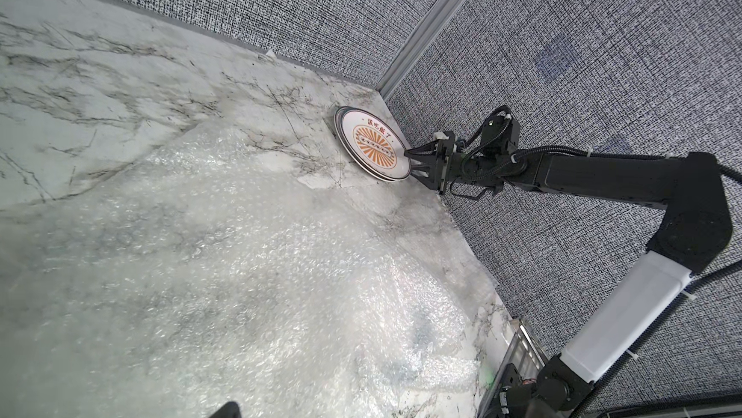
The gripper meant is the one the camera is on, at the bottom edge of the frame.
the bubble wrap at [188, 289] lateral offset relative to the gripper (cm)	17.9 left
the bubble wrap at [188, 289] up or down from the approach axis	down
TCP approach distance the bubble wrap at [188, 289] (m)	0.164
